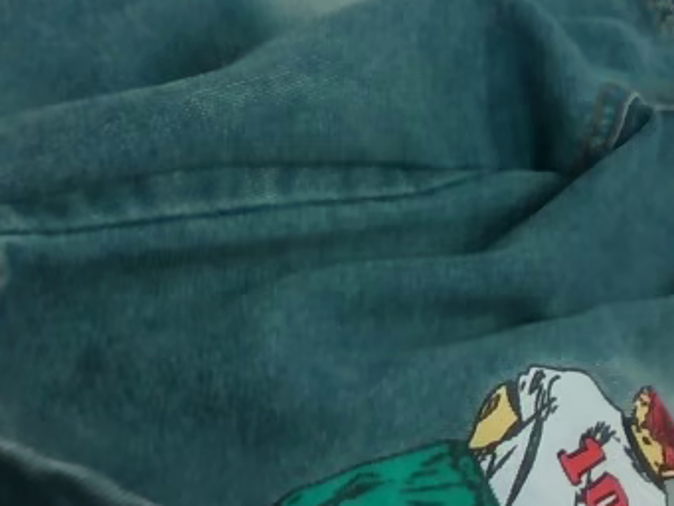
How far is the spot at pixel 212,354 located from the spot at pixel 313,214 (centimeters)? about 5.6cm
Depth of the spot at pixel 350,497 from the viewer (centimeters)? about 23.7cm
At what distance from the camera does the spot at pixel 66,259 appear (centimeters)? about 22.9cm
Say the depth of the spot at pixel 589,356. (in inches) about 11.7in
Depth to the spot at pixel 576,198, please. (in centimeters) about 32.9cm
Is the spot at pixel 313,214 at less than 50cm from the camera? yes
